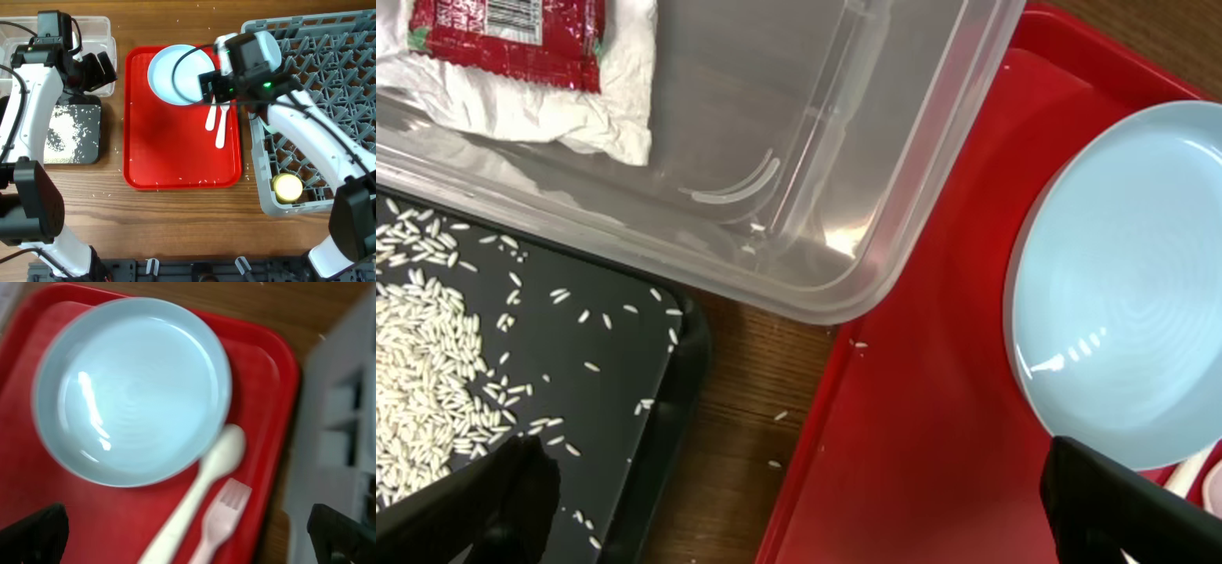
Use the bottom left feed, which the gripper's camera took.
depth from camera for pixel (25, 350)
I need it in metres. 0.277m
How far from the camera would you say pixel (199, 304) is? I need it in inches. 10.6in
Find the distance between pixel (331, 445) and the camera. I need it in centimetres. 17.7cm
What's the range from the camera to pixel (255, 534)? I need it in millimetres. 201mm
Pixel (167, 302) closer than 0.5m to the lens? yep
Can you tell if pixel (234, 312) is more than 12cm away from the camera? yep
